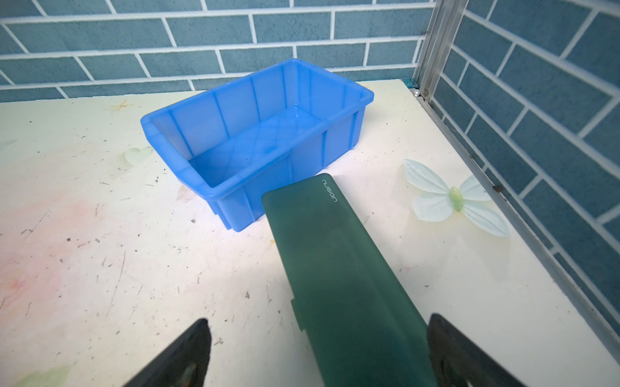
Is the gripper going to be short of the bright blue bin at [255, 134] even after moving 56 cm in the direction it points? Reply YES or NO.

NO

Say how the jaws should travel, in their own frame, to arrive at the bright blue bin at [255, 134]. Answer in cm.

left: 7.6; up: 2.8; forward: 23.1

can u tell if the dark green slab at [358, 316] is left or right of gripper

right

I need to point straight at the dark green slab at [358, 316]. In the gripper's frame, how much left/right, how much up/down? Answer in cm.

right: 3.1; down: 4.2

